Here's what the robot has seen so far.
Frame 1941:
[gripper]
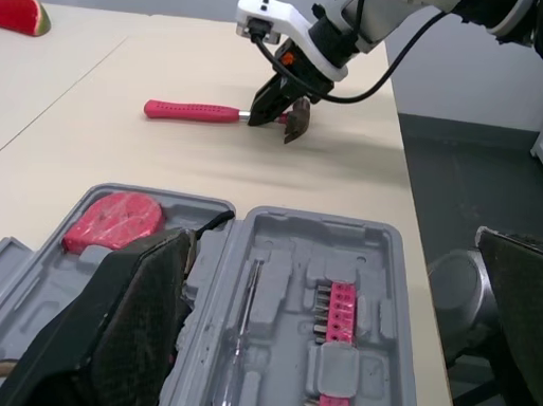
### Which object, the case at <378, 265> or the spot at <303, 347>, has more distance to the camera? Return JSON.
{"answer": "case at <378, 265>"}

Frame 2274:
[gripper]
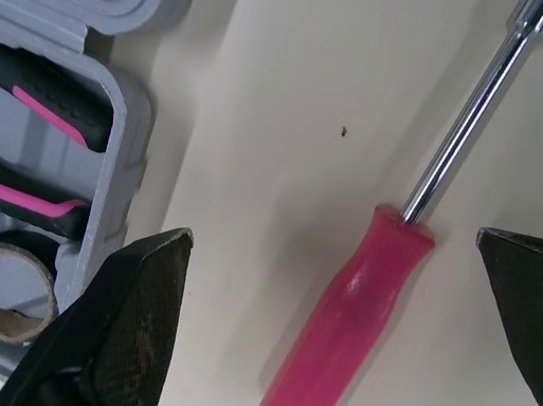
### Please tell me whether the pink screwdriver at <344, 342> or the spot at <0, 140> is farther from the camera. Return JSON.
{"answer": "spot at <0, 140>"}

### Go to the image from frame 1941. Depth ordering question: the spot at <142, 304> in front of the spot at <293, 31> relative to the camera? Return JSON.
{"answer": true}

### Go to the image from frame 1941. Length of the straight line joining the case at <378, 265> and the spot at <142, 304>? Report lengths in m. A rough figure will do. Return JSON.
{"answer_m": 0.25}

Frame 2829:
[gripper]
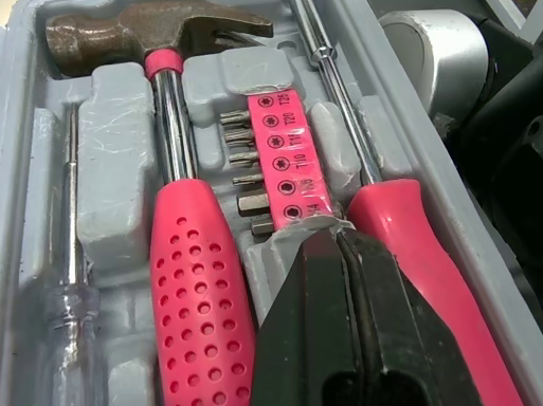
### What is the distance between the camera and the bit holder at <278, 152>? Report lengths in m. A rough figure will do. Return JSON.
{"answer_m": 0.12}

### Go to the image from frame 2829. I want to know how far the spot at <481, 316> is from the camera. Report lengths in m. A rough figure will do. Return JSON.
{"answer_m": 0.10}

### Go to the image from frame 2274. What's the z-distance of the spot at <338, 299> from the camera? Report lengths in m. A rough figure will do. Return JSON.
{"answer_m": 0.11}

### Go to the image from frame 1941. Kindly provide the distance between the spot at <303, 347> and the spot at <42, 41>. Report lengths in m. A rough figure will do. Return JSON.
{"answer_m": 0.58}

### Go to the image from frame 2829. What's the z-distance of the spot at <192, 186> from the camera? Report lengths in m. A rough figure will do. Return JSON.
{"answer_m": 0.11}

